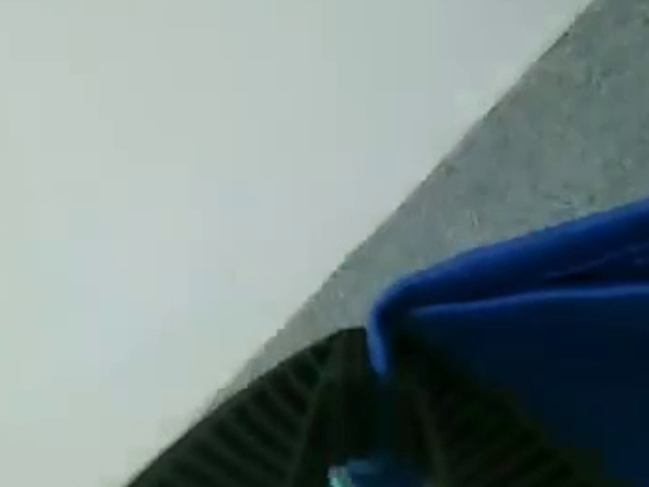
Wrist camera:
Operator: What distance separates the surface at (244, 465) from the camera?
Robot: approx. 10.2 cm
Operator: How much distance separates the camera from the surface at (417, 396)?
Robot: approx. 11.5 cm
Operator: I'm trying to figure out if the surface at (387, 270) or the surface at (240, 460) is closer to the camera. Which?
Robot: the surface at (240, 460)
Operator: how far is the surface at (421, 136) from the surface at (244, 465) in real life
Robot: approx. 42.4 cm
